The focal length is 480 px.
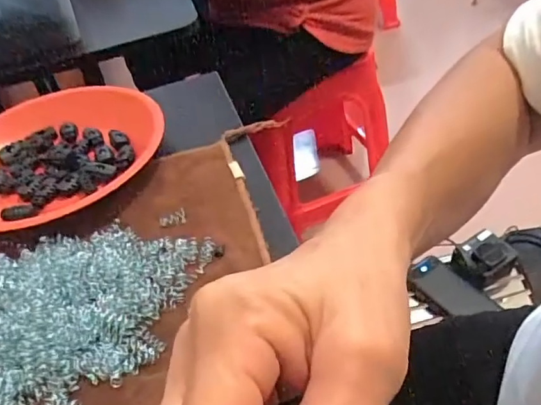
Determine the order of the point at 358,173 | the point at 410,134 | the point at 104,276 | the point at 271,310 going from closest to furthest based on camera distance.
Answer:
the point at 271,310 → the point at 410,134 → the point at 104,276 → the point at 358,173

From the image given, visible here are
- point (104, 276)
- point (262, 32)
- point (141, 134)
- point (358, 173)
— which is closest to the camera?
point (104, 276)

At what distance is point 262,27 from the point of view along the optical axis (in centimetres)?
88.3

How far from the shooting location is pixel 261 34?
0.87 m

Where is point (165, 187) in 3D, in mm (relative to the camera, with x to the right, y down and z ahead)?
(-85, -11, 391)

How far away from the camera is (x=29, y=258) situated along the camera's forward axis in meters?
0.32

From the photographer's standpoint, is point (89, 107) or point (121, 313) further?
point (89, 107)

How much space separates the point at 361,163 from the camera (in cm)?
155.3

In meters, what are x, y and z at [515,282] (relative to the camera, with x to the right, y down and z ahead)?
(0.397, 0.131, 0.772)

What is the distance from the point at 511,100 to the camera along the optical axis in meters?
0.30

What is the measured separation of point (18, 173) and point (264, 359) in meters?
0.36

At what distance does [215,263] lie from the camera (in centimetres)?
32.0

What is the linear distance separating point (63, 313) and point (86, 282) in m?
0.03

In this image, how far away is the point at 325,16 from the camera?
0.93 meters

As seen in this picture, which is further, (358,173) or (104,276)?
(358,173)

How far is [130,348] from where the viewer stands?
27.2 cm

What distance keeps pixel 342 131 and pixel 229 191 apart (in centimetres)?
121.1

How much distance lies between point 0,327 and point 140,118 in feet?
0.74

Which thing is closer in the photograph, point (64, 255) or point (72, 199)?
point (64, 255)

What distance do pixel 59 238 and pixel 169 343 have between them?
125 millimetres

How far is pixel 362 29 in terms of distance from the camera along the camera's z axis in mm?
970

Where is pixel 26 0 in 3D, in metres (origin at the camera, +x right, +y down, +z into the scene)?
(-0.293, -0.240, 0.602)

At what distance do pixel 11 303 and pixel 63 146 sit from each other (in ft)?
0.60
